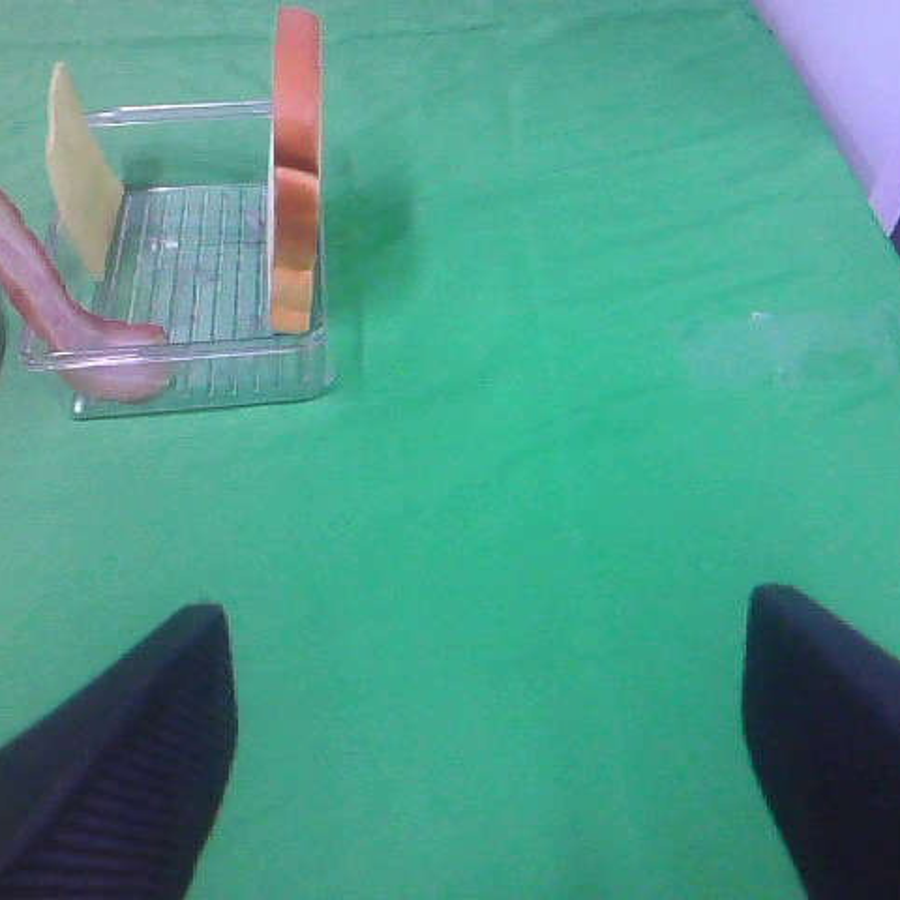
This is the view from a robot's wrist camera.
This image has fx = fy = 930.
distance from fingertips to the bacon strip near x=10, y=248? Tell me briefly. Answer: 0.363m from the fingertips.
